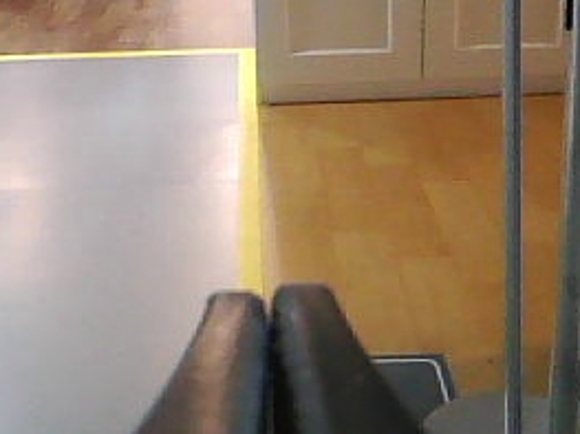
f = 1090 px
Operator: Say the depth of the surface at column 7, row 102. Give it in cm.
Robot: roughly 327.3 cm
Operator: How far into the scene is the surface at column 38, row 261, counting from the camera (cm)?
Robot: roughly 233.2 cm
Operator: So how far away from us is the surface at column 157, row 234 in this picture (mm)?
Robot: roughly 2414 mm
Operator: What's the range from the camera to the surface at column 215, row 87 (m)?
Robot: roughly 3.301 m
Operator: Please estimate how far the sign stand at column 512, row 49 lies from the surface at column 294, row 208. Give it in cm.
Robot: roughly 125.9 cm
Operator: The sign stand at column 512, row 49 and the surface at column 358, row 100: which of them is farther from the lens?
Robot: the surface at column 358, row 100
